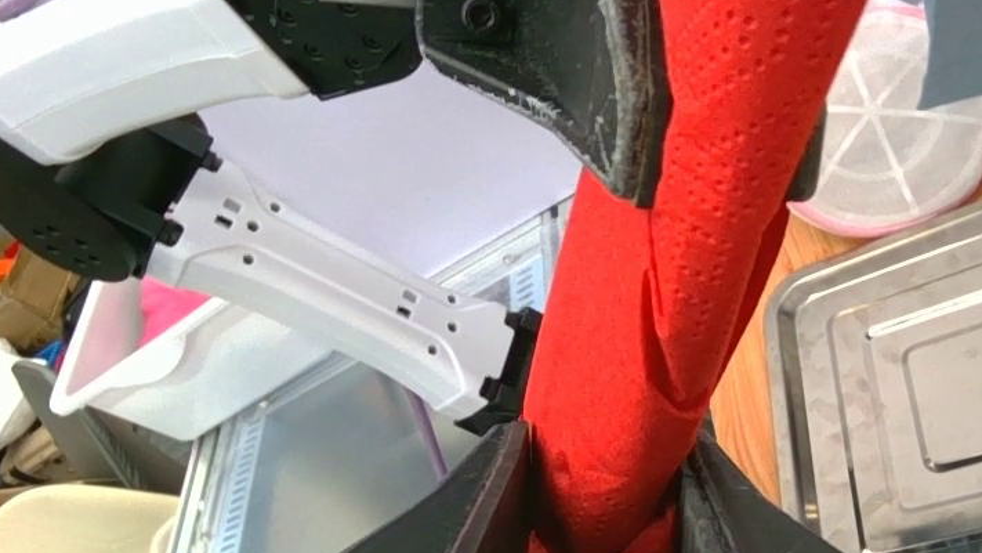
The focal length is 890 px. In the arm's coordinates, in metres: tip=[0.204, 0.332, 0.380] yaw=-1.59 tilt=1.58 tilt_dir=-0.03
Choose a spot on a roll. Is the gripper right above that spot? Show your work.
Roll: at (699, 163)
Spot straight below the gripper: (592, 449)
Error right in the image ≈ 0.045 m
Error up in the image ≈ -0.008 m, after correcting for the viewing angle (in raw pixels, the point is above the landing spot)
Image right, in the arm's axes = (cos(yaw), sin(yaw)) = (cos(-1.59), sin(-1.59)) = (-0.019, -1.000)
Image up, in the arm's axes = (-sin(yaw), cos(yaw)) = (1.000, -0.019)
Move = error right × image right + error up × image up = 0.045 × (-0.019, -1.000) + (-0.008) × (1.000, -0.019) = (-0.009, -0.045) m
Goal = tip + move = (0.204, 0.332) + (-0.009, -0.045) = (0.195, 0.287) m
Distance to move = √((-0.009)² + (-0.045)²) = 0.046 m
Lined up (within 0.02 m)? 0.046 ≥ 0.02, so no
